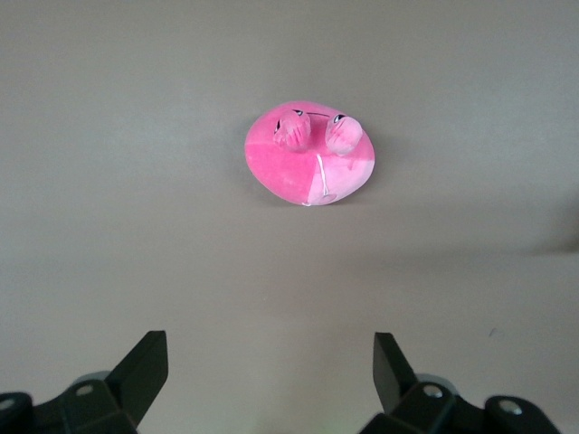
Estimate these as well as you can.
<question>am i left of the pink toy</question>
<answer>Yep</answer>
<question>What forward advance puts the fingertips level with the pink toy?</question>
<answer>I'd say 307mm.</answer>
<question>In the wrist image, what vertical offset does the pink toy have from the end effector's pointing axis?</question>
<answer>127mm up in the wrist view.</answer>
